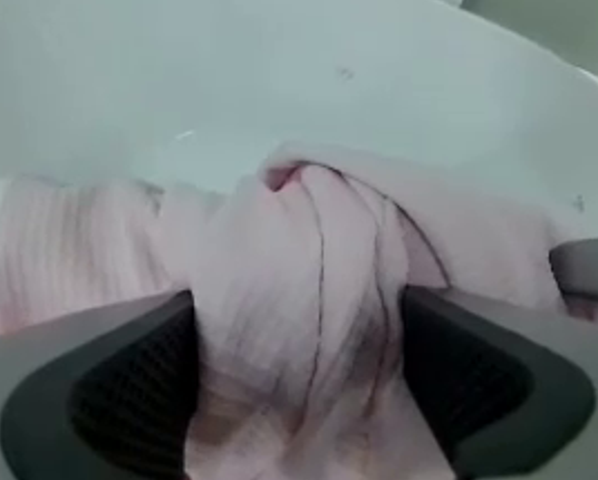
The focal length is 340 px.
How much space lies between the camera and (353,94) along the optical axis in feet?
2.198

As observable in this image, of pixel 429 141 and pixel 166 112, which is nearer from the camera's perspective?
pixel 166 112

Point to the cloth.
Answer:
(306, 304)

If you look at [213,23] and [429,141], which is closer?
[213,23]

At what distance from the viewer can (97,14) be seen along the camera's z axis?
47.6 cm

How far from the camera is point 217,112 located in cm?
67.4

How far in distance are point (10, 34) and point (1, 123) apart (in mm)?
156

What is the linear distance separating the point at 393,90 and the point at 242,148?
1.178 ft

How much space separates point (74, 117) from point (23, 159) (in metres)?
0.125

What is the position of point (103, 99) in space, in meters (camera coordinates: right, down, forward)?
(-0.389, -0.253, 0.567)

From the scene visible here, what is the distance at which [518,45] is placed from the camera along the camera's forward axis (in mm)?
572

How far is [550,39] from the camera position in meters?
0.699

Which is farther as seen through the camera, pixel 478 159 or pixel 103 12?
pixel 478 159

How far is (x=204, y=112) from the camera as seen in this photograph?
0.666 metres

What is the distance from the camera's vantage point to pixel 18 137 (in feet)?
1.531

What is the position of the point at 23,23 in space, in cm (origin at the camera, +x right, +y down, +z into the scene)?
(-48.9, -33.3, 40.3)

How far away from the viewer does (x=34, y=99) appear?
1.557ft

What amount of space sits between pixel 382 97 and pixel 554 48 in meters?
0.597
